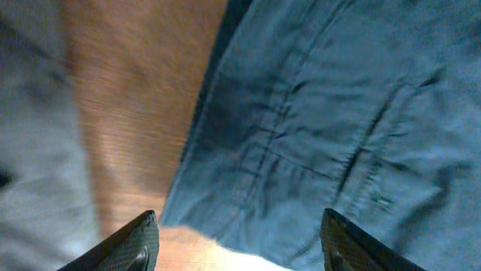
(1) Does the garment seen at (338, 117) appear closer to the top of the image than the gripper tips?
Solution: Yes.
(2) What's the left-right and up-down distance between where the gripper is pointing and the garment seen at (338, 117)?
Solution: Shift it 7.3 cm to the right and 0.5 cm up.
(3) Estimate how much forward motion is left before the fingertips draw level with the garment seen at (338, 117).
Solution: About 9.9 cm, forward only.
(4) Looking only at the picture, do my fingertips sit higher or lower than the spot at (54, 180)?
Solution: The fingertips are lower in the picture.
